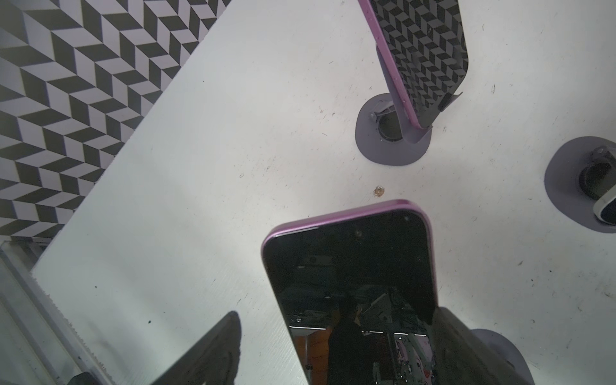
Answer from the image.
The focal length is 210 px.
(1) How far ahead of the fingertips, along the approach axis, is the round grey stand @ 569,161?
Solution: about 142 millimeters
(2) Gripper-frame vertical error to the round grey stand @ 569,161?
Solution: up: 27 millimeters
(3) Estimate how far the round grey stand @ 569,161 sits to the left or right of the gripper tips.
Solution: right: 239 millimeters
